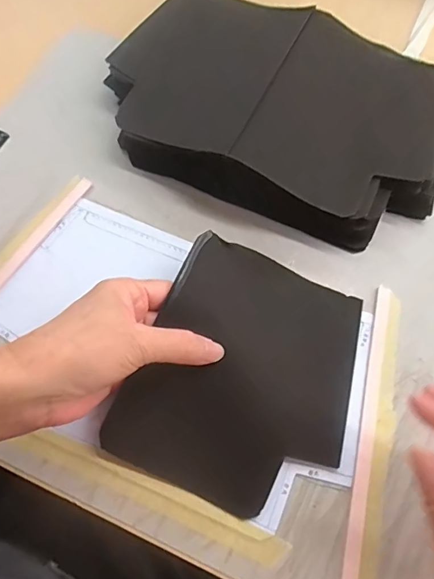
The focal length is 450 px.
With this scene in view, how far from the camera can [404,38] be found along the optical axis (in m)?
0.426

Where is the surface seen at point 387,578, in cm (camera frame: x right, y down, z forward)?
(10.6, 18.1, 27.8)

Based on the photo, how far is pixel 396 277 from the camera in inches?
13.69

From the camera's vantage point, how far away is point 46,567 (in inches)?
13.10

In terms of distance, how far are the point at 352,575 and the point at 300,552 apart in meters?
0.033

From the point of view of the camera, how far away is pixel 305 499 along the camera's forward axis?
11.62 inches

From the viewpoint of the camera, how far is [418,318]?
33.7 cm

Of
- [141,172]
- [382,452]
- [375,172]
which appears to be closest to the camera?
[382,452]

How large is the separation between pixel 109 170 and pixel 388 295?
0.250 meters

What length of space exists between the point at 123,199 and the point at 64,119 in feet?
0.317

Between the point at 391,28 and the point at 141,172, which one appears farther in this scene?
the point at 391,28

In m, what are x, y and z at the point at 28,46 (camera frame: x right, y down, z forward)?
(-0.235, -0.303, 0.556)

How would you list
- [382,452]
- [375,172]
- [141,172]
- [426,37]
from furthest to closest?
[426,37]
[141,172]
[375,172]
[382,452]

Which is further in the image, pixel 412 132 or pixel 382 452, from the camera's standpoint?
pixel 412 132

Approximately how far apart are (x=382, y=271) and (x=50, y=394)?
0.836 feet

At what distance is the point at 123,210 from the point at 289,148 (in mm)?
143

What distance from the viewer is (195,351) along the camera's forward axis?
0.286 m

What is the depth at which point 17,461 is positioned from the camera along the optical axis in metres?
0.296

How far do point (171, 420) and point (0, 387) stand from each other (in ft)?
0.410

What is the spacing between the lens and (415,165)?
34.4 centimetres

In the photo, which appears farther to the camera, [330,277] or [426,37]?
[426,37]

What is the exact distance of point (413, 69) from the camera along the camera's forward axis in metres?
0.374

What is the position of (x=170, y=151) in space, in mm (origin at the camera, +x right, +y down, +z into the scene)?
(-36, -108, 348)
